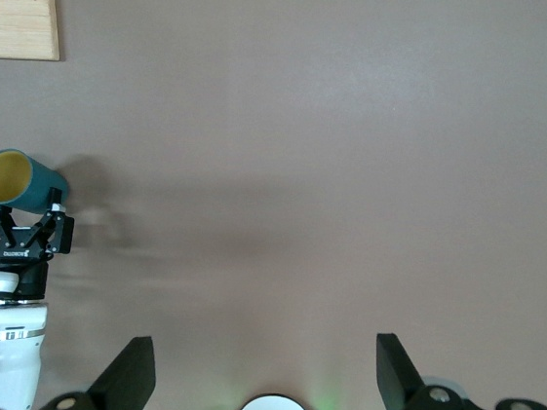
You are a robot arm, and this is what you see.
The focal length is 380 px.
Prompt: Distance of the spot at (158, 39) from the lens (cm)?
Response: 60.7

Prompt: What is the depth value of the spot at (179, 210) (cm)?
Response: 66.4

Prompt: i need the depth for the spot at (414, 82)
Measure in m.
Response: 0.584

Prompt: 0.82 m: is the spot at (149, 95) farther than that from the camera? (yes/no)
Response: no

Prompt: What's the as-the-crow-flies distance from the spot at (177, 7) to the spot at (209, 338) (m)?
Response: 0.574

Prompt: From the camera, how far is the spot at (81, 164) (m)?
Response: 0.661

